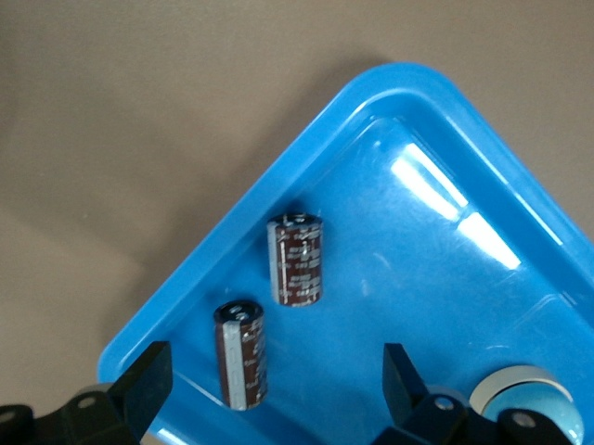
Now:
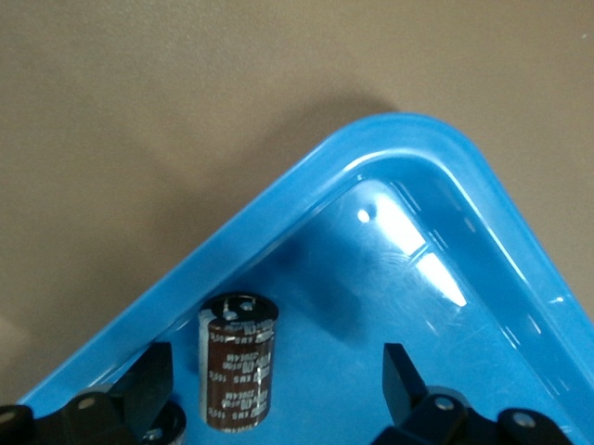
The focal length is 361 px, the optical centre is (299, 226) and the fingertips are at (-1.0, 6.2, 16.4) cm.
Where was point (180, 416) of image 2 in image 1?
[258, 307]
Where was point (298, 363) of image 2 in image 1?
[341, 265]
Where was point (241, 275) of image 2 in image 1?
[294, 199]
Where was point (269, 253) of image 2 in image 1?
[312, 181]
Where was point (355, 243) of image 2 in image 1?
[375, 168]
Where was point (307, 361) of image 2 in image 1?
[348, 263]
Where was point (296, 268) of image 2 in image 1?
[333, 191]
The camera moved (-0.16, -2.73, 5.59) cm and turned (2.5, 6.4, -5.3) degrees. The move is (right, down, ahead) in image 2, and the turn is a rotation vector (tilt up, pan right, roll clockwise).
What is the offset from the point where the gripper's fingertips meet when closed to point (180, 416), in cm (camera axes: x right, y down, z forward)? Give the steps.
Match in image 1: (258, 307)
Lens distortion: small
Without the rotation = (258, 307) rotated by (-2.5, -6.4, 5.3) degrees = (207, 319)
Parallax in y = 319 - 416 = -97 px
Pixels from centre = 319 - 226 = 93 px
Depth = (focal length * move down - pixels from centre * move ahead) / parallax = (361 * (-2.73) - 93 * 5.59) / (-97) = (-985.53 - 519.87) / (-97) = -1505.4 / (-97) = 15.5 cm
Right of the camera = (x - centre x) * depth / focal length = (180 - 299) * 15.5 / 361 = -5.1 cm
Down from the camera = (y - centre y) * depth / focal length = (416 - 226) * 15.5 / 361 = 8.2 cm
Offset = (right, down, depth) - fingertips = (-5.1, 8.2, 15.5) - (-1.0, 6.2, 16.4) = (-4.1, 2.0, -0.9) cm
Between the fingers? no
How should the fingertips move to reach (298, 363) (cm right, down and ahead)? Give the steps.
Match in image 1: (341, 265)
Lens distortion: small
Without the rotation = (341, 265) rotated by (-2.5, -6.4, 5.3) degrees = (296, 283)
Parallax in y = 283 - 363 = -80 px
Pixels from centre = 283 - 226 = 57 px
Depth = (focal length * move down - pixels from centre * move ahead) / parallax = (361 * (-2.73) - 57 * 5.59) / (-80) = (-985.53 - 318.63) / (-80) = -1304.16 / (-80) = 16.3 cm
Right of the camera = (x - centre x) * depth / focal length = (298 - 299) * 16.3 / 361 = 0.0 cm
Down from the camera = (y - centre y) * depth / focal length = (363 - 226) * 16.3 / 361 = 6.2 cm
Offset = (right, down, depth) - fingertips = (0.0, 6.2, 16.3) - (-1.0, 6.2, 16.4) = (1.0, 0.0, -0.1) cm
Between the fingers? yes
